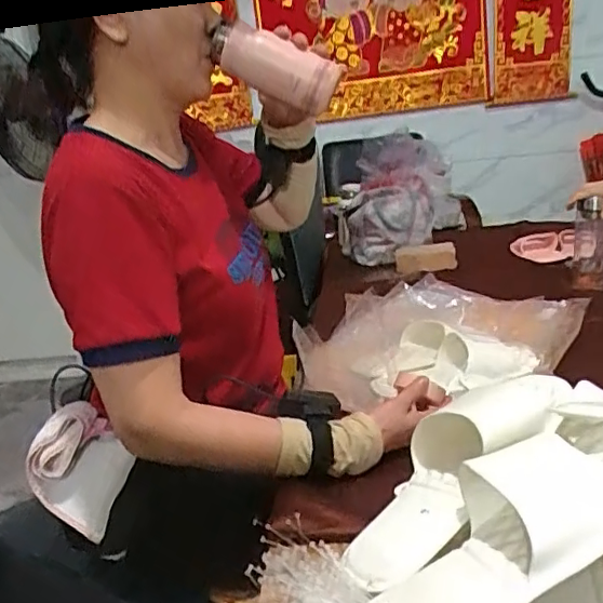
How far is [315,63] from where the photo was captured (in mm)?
709

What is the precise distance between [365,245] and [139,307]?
1.168 metres

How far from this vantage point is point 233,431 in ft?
2.123

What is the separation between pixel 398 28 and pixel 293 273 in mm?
1359

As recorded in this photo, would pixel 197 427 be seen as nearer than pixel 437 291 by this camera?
Yes

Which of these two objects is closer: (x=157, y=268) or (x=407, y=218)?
(x=157, y=268)

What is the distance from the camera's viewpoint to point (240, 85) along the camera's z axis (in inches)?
106.03

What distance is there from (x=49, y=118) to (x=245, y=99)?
91.2cm

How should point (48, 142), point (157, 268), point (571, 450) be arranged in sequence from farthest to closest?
point (48, 142) → point (157, 268) → point (571, 450)

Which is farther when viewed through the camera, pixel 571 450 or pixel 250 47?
pixel 250 47

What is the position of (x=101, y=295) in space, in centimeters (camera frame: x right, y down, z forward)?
(-19.2, -0.6, 58.3)

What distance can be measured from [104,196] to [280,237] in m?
1.359

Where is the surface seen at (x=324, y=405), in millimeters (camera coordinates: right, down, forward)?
(27, 121, 708)

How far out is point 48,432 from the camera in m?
0.762

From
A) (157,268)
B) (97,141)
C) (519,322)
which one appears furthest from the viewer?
(519,322)

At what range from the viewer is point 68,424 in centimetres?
75.7

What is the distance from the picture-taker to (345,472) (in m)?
0.674

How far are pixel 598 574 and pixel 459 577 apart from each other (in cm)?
9.5

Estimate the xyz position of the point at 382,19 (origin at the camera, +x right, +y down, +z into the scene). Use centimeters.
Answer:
(33.7, -117.7, 254.0)

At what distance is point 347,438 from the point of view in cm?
67.8

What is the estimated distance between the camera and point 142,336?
23.97 inches

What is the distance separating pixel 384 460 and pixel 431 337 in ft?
1.133

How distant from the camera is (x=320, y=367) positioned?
38.21 inches
